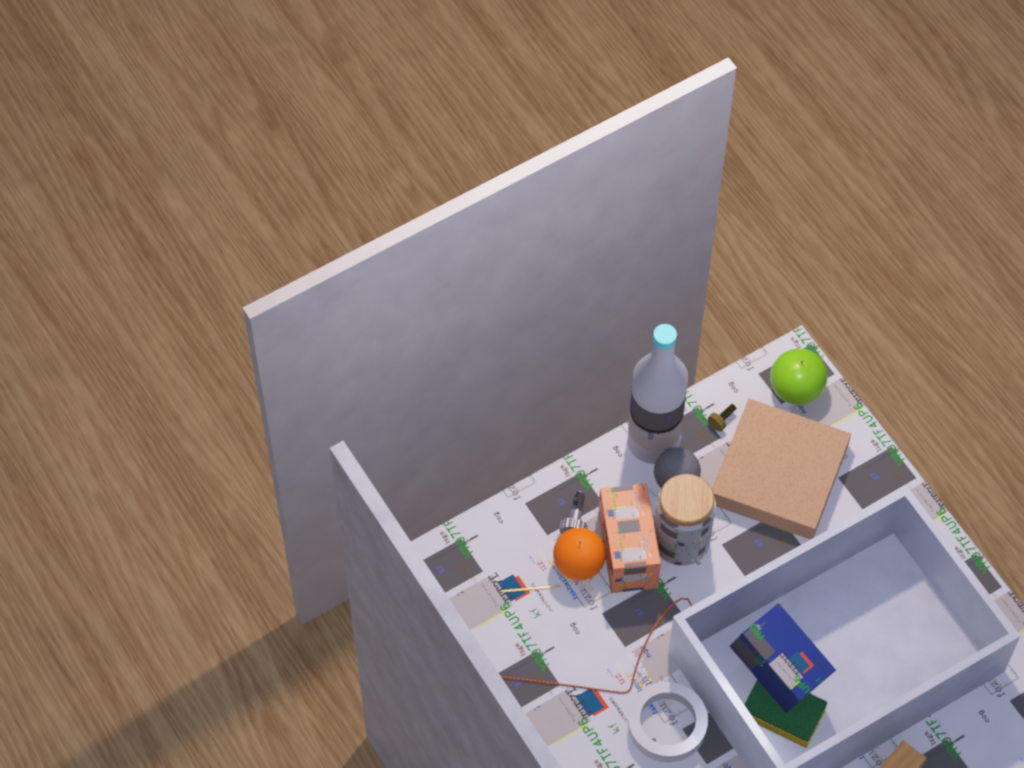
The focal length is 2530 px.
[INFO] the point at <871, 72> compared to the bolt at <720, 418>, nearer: the bolt at <720, 418>
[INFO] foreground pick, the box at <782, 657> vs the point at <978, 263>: the box at <782, 657>
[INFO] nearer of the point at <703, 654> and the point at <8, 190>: the point at <703, 654>
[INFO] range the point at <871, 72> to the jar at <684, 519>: 158 cm
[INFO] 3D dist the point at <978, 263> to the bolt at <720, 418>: 109 cm
